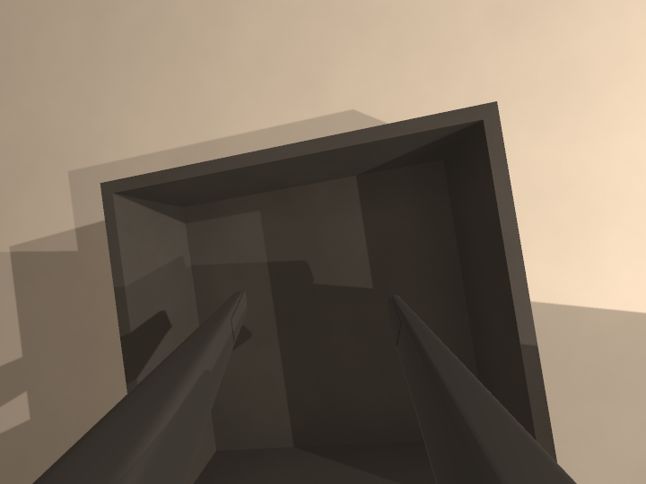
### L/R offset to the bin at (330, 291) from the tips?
Right: 0.4 inches.

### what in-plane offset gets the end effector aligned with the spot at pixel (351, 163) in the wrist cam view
Right: 0.8 inches; up: 2.6 inches.

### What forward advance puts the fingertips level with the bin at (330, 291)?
Approximately 1.9 inches.

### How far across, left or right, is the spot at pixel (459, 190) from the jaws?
Right: 3.5 inches.

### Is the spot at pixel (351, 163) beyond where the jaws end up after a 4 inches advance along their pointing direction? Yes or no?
No.

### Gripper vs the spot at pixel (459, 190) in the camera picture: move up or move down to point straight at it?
Up.

